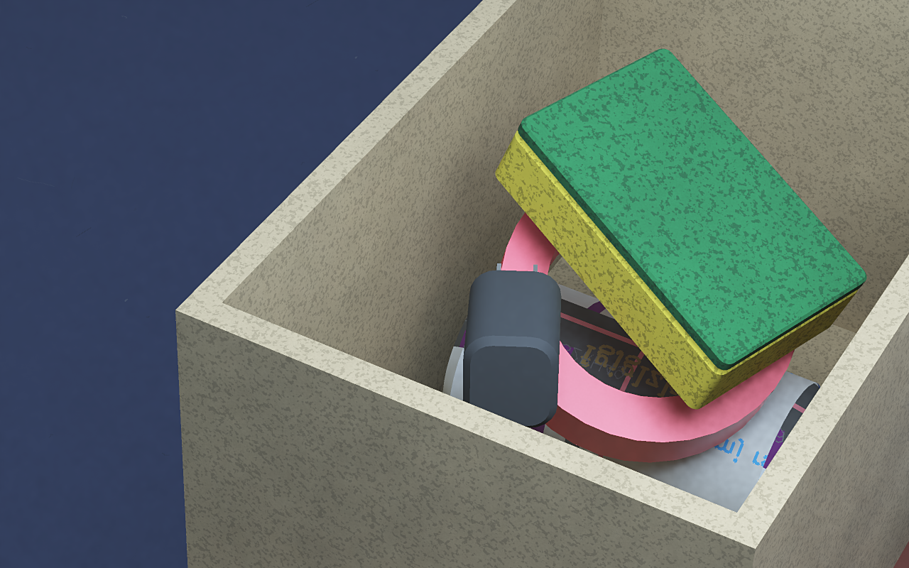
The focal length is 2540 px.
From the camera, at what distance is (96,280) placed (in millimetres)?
2138

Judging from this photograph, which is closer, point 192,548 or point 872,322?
point 872,322

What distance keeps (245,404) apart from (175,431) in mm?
1205

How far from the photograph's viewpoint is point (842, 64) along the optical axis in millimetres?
983

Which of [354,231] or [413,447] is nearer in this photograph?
[413,447]

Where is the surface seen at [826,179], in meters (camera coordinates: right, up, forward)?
(0.149, 0.042, 1.019)

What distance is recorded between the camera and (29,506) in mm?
1937

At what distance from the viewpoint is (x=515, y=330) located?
2.732 feet

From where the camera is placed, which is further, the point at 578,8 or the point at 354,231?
the point at 578,8

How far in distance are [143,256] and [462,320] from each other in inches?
46.79

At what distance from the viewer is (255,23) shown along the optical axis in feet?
7.973

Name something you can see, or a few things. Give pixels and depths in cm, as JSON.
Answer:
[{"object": "sponge", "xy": [679, 226], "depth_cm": 86.5}]

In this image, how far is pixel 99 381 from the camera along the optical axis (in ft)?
6.708

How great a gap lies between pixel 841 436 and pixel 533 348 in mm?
106

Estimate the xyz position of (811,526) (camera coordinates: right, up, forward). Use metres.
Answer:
(0.111, -0.076, 0.794)

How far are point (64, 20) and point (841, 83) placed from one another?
1537mm

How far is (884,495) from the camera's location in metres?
0.890

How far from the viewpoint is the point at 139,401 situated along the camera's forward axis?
2.029 metres
